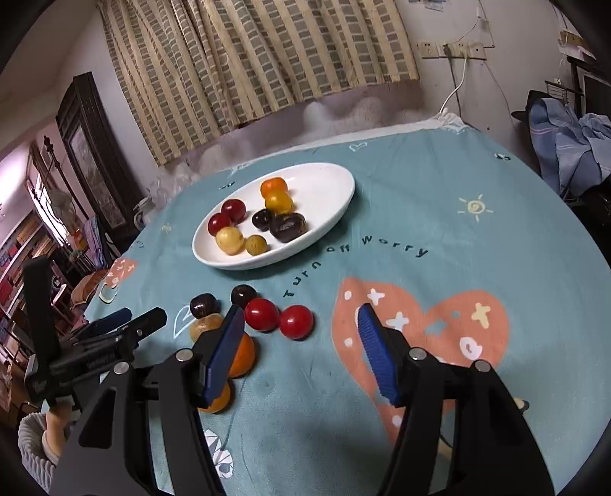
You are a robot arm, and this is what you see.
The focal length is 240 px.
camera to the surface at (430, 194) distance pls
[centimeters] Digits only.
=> 26.3
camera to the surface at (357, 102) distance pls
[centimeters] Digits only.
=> 88.1
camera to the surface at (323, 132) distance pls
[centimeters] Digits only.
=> 101.6
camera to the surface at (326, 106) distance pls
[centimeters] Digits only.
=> 92.1
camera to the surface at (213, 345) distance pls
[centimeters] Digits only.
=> 8.1
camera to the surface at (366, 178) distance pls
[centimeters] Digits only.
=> 34.9
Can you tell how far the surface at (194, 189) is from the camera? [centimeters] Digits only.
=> 67.2
